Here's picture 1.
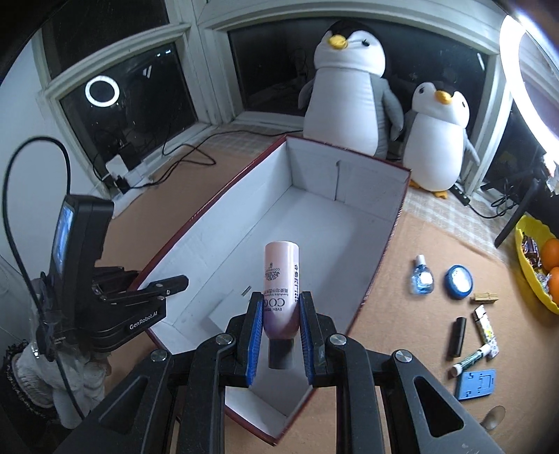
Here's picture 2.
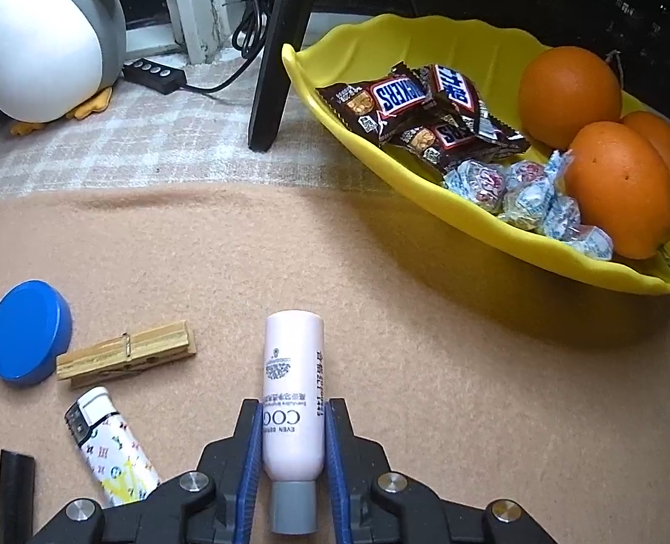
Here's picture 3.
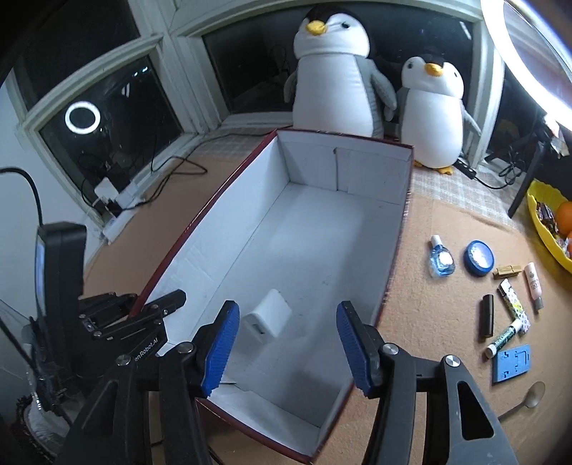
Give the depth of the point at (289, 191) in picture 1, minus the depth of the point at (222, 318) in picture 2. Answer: 0.223 meters.
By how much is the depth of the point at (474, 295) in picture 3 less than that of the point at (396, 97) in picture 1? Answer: 0.087 meters.
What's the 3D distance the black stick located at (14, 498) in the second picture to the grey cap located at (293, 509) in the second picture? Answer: ~0.115 meters.
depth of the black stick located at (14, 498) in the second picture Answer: ~0.086 meters.
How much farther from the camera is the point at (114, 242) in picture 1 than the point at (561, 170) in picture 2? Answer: 0.201 meters.
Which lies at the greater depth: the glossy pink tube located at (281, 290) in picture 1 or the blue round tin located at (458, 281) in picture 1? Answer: The blue round tin.
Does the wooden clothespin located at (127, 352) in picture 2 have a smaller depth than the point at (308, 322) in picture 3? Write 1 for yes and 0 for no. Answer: 1
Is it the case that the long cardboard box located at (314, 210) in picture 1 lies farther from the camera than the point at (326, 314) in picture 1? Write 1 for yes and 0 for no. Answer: 1
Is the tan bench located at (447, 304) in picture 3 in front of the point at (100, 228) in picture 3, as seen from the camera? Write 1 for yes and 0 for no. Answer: 1
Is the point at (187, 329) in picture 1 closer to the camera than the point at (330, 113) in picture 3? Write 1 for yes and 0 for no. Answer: 1
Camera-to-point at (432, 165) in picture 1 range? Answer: ~0.288 meters.
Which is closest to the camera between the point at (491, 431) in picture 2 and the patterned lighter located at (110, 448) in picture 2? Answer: The patterned lighter located at (110, 448) in picture 2.
